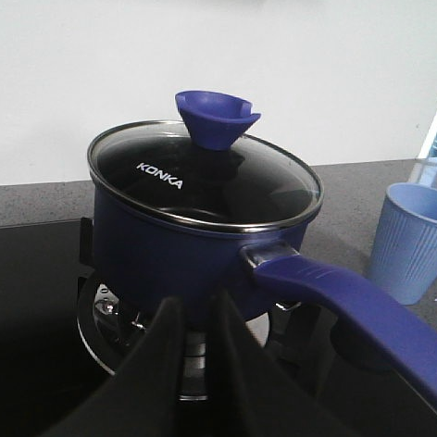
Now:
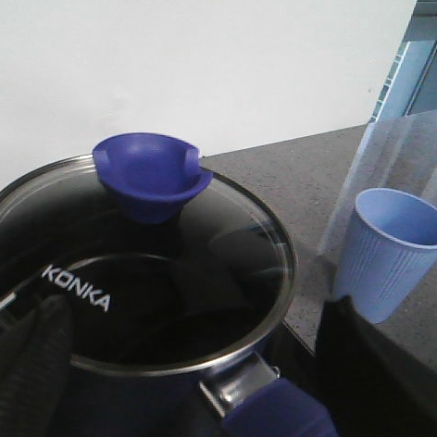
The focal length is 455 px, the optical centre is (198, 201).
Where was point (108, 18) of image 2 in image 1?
[188, 40]
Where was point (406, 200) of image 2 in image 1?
[433, 193]
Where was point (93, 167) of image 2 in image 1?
[170, 126]
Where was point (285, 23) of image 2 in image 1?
[336, 56]
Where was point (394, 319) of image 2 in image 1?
[423, 304]
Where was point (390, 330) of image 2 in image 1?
[418, 312]
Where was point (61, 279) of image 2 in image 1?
[149, 170]
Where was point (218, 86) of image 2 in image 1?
[274, 106]
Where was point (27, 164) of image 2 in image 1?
hidden
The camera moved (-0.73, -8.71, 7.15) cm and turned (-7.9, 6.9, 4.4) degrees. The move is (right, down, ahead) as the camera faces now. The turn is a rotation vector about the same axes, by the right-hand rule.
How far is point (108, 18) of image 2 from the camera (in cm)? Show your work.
In image 1: (188, 40)
Lens distortion: small
Corrected for the turn = (188, 40) rotated by (7.9, -6.9, -4.4) degrees = (115, -34)
Parallax in y = -34 - 18 = -52 px
Pixels from centre = -34 - 201 = -235 px
Depth = (focal length * move down - pixels from centre * move ahead) / parallax = (455 * (-8.71) - (-235) * 7.15) / (-52) = (-3963.05 - (-1680.25)) / (-52) = -2282.8 / (-52) = 43.9 cm
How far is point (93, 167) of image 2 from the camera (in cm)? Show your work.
In image 1: (170, 126)
Lens distortion: small
Corrected for the turn = (170, 126) rotated by (7.9, -6.9, -4.4) degrees = (104, 63)
Parallax in y = 63 - 167 = -104 px
Pixels from centre = 63 - 201 = -138 px
Depth = (focal length * move down - pixels from centre * move ahead) / parallax = (455 * (-8.71) - (-138) * 7.15) / (-104) = (-3963.05 - (-986.7)) / (-104) = -2976.35 / (-104) = 28.6 cm
